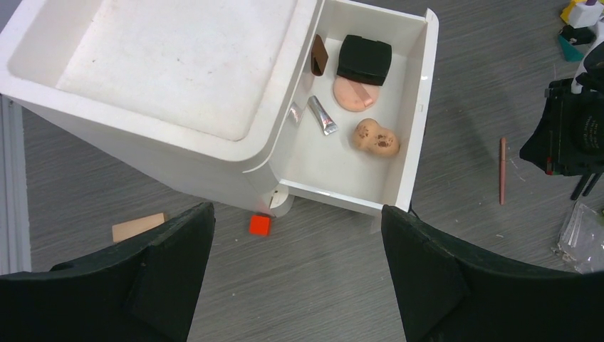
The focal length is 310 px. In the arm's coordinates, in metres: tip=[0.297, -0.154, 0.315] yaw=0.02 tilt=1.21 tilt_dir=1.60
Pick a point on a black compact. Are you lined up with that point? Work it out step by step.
Black compact: at (365, 55)
Going straight down, the gripper lands at: (303, 256)
Offset right in the image ≈ 0.082 m
Offset up in the image ≈ 0.238 m
Image right, in the arm's axes = (cos(yaw), sin(yaw)) = (cos(0.02), sin(0.02)) = (1.000, 0.020)
Image up, in the arm's axes = (-sin(yaw), cos(yaw)) = (-0.020, 1.000)
Move = offset right × image right + offset up × image up = 0.082 × (1.000, 0.020) + 0.238 × (-0.020, 1.000) = (0.077, 0.240) m
New position = tip + move = (0.297, -0.154) + (0.077, 0.240) = (0.374, 0.086) m
Length of the move = √(0.077² + 0.240²) = 0.252 m
Lined up (within 0.02 m)? 0.252 ≥ 0.02, so no
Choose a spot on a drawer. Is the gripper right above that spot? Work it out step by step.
Drawer: at (334, 174)
Going straight down, the gripper lands at: (303, 256)
Offset right in the image ≈ 0.040 m
Offset up in the image ≈ 0.090 m
Image right, in the arm's axes = (cos(yaw), sin(yaw)) = (cos(0.02), sin(0.02)) = (1.000, 0.020)
Image up, in the arm's axes = (-sin(yaw), cos(yaw)) = (-0.020, 1.000)
Move = offset right × image right + offset up × image up = 0.040 × (1.000, 0.020) + 0.090 × (-0.020, 1.000) = (0.038, 0.091) m
New position = tip + move = (0.297, -0.154) + (0.038, 0.091) = (0.335, -0.063) m
Length of the move = √(0.038² + 0.091²) = 0.099 m
Lined up (within 0.02 m)? 0.099 ≥ 0.02, so no
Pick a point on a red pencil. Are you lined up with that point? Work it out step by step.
Red pencil: at (502, 152)
Going straight down, the gripper lands at: (303, 256)
Offset right in the image ≈ 0.303 m
Offset up in the image ≈ 0.149 m
Image right, in the arm's axes = (cos(yaw), sin(yaw)) = (cos(0.02), sin(0.02)) = (1.000, 0.020)
Image up, in the arm's axes = (-sin(yaw), cos(yaw)) = (-0.020, 1.000)
Move = offset right × image right + offset up × image up = 0.303 × (1.000, 0.020) + 0.149 × (-0.020, 1.000) = (0.300, 0.155) m
New position = tip + move = (0.297, -0.154) + (0.300, 0.155) = (0.597, 0.001) m
Length of the move = √(0.300² + 0.155²) = 0.338 m
Lined up (within 0.02 m)? 0.338 ≥ 0.02, so no
